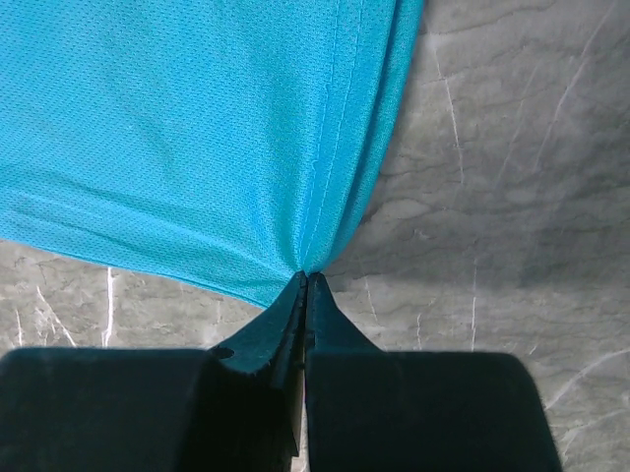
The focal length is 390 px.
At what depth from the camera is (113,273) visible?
0.179 meters

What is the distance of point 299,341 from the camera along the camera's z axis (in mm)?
88

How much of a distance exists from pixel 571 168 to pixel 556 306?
5.9 cm

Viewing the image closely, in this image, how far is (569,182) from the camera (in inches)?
5.08

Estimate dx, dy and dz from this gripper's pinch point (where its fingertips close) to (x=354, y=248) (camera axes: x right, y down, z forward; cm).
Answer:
(1.8, -1.3, 0.4)

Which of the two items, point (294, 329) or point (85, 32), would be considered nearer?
point (294, 329)

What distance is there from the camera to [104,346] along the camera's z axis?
0.206m

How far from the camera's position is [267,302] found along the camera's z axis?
16.7 centimetres

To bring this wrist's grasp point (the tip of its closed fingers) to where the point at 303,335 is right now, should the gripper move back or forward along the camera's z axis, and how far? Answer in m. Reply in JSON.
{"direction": "back", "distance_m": 0.057}

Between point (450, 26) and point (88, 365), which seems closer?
point (88, 365)

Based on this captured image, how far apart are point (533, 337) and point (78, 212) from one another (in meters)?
0.199

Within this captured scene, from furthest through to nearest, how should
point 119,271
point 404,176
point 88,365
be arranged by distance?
point 119,271
point 404,176
point 88,365

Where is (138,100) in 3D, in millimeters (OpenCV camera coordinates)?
(-64, -46, 133)

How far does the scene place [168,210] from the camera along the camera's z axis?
0.154 m

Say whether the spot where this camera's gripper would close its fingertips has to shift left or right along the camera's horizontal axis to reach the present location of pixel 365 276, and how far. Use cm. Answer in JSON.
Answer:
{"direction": "right", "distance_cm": 2.3}

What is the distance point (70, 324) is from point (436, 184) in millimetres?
196

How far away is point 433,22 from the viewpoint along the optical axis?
111mm

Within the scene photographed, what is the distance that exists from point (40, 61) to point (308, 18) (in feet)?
0.308

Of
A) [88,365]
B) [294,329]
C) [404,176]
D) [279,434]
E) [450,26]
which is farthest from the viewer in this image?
[404,176]

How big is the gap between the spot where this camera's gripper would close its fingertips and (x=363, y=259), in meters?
0.024

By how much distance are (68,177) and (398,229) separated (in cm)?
13.2

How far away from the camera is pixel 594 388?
17.3 cm

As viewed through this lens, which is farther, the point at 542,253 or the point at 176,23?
the point at 542,253

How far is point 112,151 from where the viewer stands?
0.144 meters

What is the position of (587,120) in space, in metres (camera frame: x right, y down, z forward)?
(0.082, -0.035, 0.119)

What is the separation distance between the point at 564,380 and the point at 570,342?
0.023 m

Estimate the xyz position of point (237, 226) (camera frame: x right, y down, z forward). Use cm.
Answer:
(-3.4, -0.3, 15.3)
